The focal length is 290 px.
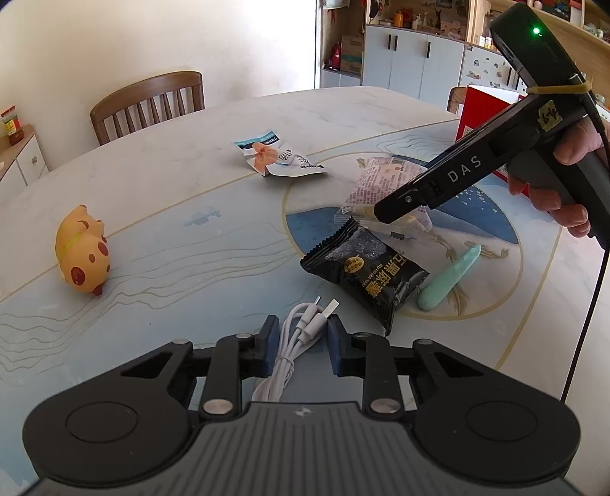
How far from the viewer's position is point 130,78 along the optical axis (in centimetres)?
78.0

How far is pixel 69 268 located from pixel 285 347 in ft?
0.552

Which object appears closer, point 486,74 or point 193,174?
point 193,174

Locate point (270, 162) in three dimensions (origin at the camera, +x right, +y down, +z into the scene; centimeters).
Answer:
(-3.5, -10.1, 30.3)

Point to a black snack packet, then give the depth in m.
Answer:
(368,273), 0.170 m

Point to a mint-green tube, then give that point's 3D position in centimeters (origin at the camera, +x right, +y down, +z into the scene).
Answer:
(450, 276), at (10.9, 1.6, 19.2)

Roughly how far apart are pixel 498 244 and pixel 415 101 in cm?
51.9

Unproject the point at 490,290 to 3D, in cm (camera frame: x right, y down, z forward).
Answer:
(15.2, 2.9, 19.4)

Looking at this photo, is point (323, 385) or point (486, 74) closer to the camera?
point (323, 385)

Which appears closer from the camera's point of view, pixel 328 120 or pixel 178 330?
pixel 178 330

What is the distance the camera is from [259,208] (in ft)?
0.854

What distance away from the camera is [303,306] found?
17.5 cm

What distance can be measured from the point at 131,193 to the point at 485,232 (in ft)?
1.278

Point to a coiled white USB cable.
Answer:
[293, 345]

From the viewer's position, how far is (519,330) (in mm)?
166

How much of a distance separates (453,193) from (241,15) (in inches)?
48.53

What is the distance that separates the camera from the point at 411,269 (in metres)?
0.175

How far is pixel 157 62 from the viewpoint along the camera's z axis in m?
0.804

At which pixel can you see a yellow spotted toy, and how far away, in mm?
(82, 255), 164 mm

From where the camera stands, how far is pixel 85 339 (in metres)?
0.158

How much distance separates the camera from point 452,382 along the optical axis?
0.064 metres
